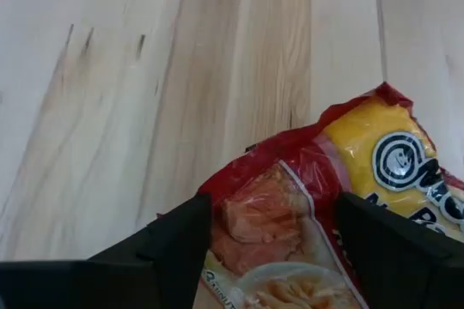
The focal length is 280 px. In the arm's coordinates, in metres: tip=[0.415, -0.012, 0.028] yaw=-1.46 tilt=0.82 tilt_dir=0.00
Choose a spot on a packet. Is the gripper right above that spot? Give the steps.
Packet: at (266, 210)
Spot straight below the gripper: (274, 205)
Error right in the image: about -0.005 m
Error up in the image: about -0.005 m
Image right, in the arm's axes = (cos(yaw), sin(yaw)) = (cos(-1.46), sin(-1.46)) = (0.111, -0.994)
Image up, in the arm's axes = (-sin(yaw), cos(yaw)) = (0.994, 0.111)
Move = error right * image right + error up * image up = -0.005 * (0.111, -0.994) + (-0.005) * (0.994, 0.111) = (-0.006, 0.004) m
New position = tip + move = (0.415, -0.012) + (-0.006, 0.004) = (0.409, -0.008) m
Length of the move = sqrt((-0.006)^2 + 0.004^2) = 0.007 m
Lined up (within 0.02 m)? 0.007 < 0.02, so yes
